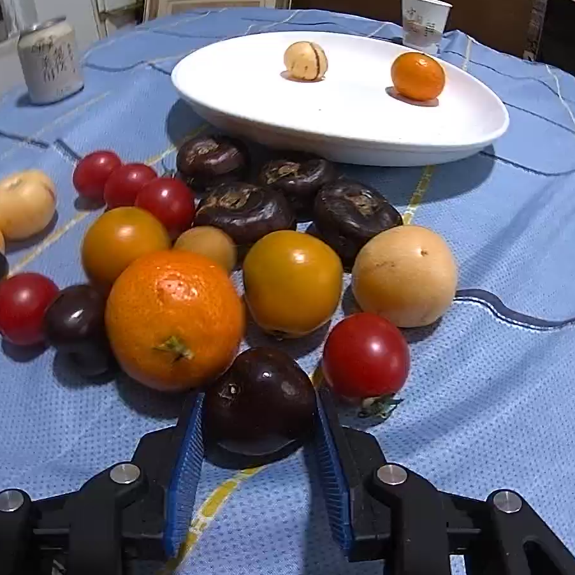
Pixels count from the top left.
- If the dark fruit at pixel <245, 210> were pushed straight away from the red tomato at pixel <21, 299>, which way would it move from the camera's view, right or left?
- Right
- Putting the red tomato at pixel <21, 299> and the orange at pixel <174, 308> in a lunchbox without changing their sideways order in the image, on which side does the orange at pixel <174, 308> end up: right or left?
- Right
